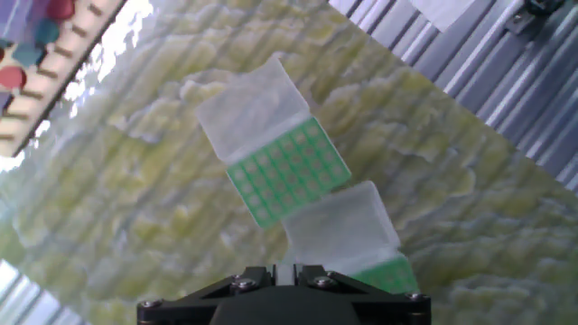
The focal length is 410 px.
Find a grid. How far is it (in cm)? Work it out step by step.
Location: (295, 168)
Opposite edges: (244, 200), (333, 146)
Size in pixels = sqrt((333 - 244)**2 + (200 - 146)**2) = 104 px
Actual size ~ 12.2 cm
Distance = focal length * actual size / size in pixels = 410 * 12.2 / 104 = 48.1 cm
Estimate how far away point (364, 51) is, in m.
0.61
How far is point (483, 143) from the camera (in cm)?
61.9
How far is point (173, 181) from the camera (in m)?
0.62
